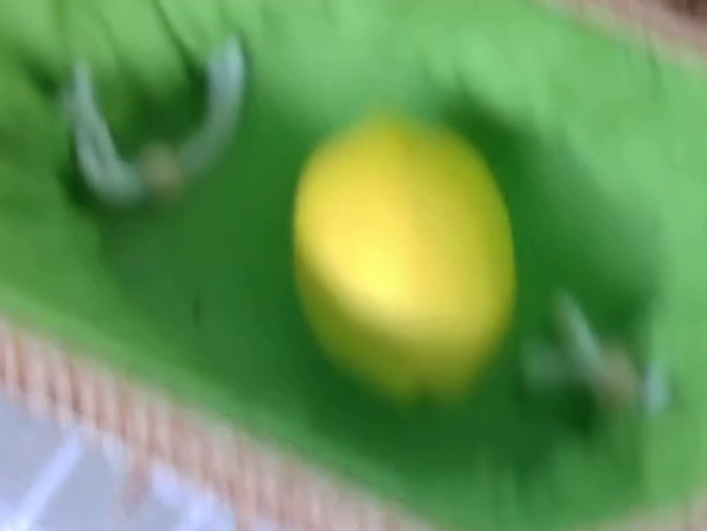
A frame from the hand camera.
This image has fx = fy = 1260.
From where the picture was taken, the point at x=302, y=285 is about 37.7 cm away.
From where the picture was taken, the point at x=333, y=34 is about 39.6 cm away.
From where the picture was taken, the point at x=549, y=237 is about 39.1 cm away.
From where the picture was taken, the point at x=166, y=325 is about 40.4 cm away.
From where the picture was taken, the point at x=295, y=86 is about 41.4 cm away.
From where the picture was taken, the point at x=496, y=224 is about 35.7 cm away.
